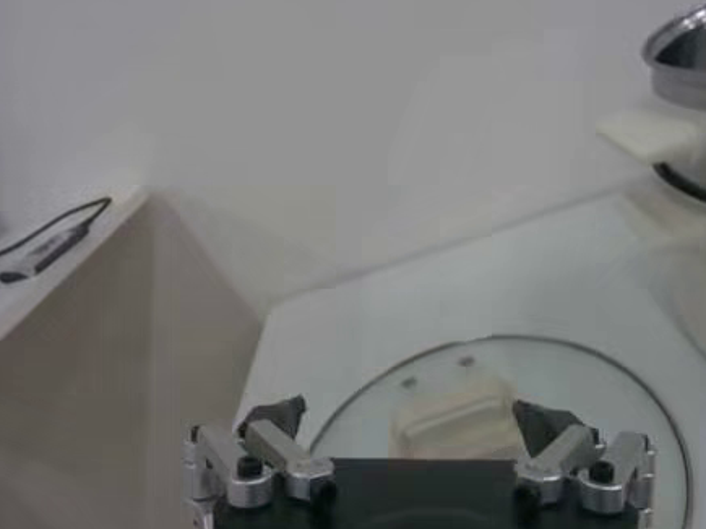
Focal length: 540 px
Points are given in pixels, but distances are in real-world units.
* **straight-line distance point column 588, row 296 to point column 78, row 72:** 23.2 inches
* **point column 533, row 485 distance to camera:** 5.6 inches
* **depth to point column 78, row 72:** 24.1 inches
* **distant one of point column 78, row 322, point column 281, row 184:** Point column 78, row 322
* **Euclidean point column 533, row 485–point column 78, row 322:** 29.8 inches
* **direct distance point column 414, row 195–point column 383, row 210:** 1.7 inches
